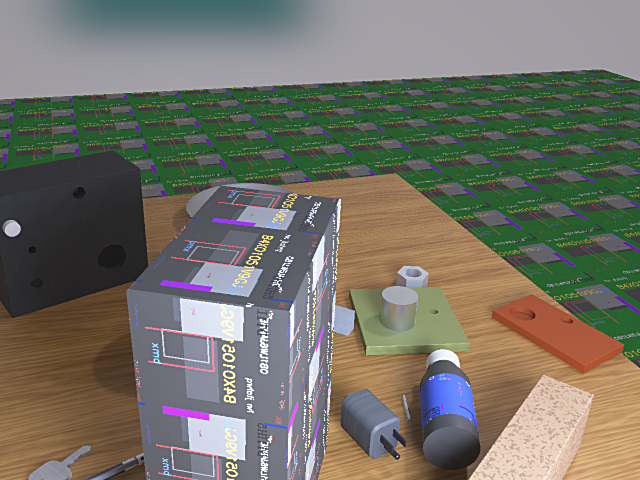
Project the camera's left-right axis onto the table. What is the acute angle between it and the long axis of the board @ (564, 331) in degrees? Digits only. 55
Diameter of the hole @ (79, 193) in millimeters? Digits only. 13
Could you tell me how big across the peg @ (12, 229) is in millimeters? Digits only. 15
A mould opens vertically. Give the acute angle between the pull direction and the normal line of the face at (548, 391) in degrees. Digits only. 0
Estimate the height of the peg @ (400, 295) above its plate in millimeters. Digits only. 32
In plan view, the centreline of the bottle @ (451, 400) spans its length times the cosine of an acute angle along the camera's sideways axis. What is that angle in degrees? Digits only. 84
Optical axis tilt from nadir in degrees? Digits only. 64
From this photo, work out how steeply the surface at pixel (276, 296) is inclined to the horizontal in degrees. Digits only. 0
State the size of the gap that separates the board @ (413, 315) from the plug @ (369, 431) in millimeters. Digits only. 92
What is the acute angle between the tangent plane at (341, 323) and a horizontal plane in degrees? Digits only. 90
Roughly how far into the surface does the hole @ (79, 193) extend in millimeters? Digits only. 19
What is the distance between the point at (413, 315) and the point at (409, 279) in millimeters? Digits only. 90
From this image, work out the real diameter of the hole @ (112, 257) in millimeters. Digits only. 33
